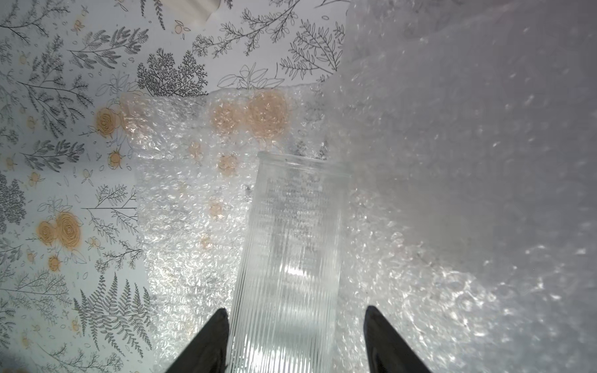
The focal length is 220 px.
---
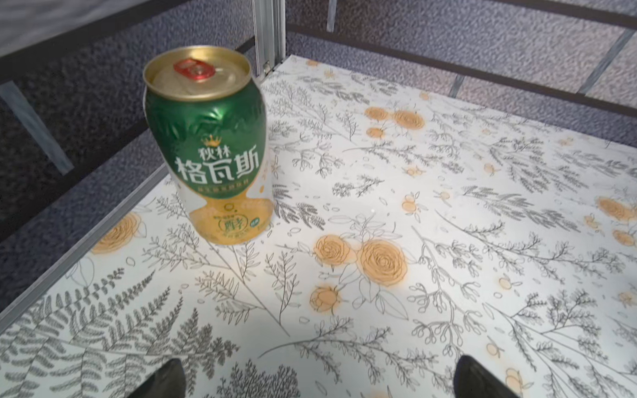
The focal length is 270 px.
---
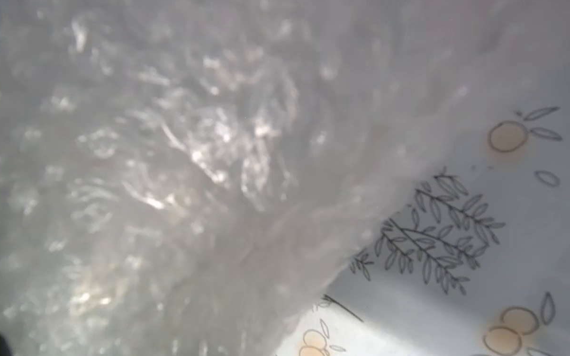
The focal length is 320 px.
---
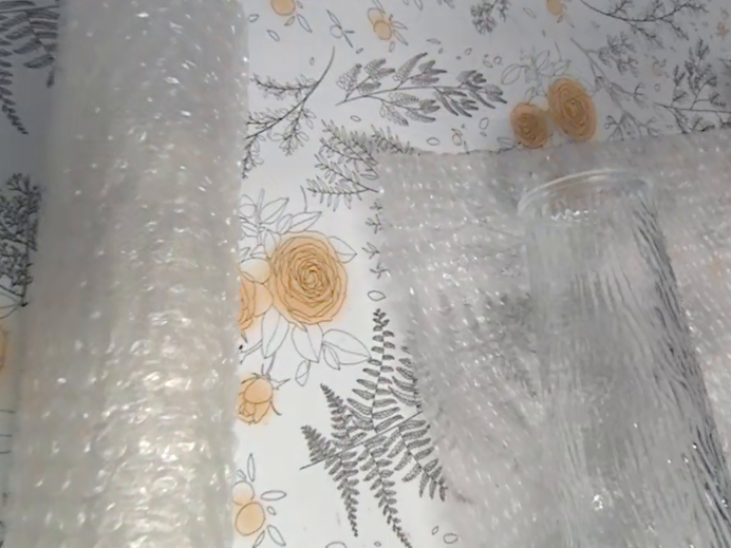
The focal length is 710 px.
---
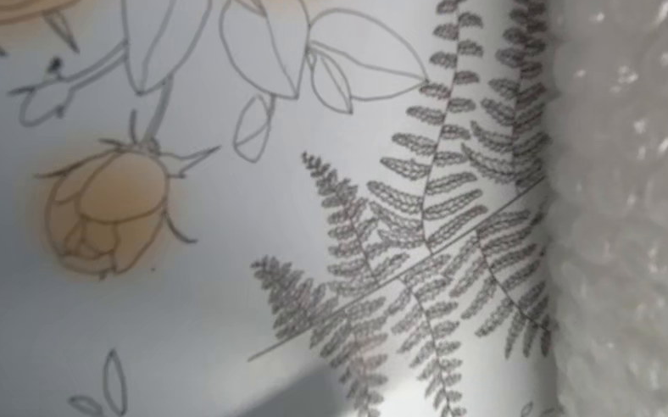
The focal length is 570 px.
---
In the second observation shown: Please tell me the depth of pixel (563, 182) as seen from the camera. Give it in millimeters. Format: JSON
{"result_mm": 299}

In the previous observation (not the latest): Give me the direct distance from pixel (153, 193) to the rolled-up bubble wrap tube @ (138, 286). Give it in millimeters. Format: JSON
{"result_mm": 29}

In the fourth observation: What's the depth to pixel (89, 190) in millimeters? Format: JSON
{"result_mm": 223}

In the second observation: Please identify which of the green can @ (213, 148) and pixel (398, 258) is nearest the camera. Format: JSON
{"result": "green can @ (213, 148)"}

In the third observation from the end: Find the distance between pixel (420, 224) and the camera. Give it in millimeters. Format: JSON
{"result_mm": 109}

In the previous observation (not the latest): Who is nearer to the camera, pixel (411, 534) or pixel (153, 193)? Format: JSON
{"result": "pixel (153, 193)"}

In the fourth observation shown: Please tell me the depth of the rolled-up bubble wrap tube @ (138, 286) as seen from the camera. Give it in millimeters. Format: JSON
{"result_mm": 218}

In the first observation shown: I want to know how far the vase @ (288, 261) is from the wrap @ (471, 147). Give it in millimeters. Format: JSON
{"result_mm": 165}

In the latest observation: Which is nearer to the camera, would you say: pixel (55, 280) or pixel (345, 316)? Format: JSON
{"result": "pixel (55, 280)"}

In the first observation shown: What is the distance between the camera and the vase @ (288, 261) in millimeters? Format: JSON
{"result_mm": 202}

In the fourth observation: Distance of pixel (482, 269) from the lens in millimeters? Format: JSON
{"result_mm": 377}

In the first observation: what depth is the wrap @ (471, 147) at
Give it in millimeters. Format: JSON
{"result_mm": 163}

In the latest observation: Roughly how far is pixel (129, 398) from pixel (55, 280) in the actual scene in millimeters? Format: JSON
{"result_mm": 22}

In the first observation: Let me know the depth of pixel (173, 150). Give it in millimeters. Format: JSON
{"result_mm": 224}

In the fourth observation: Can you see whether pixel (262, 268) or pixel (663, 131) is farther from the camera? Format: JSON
{"result": "pixel (663, 131)"}

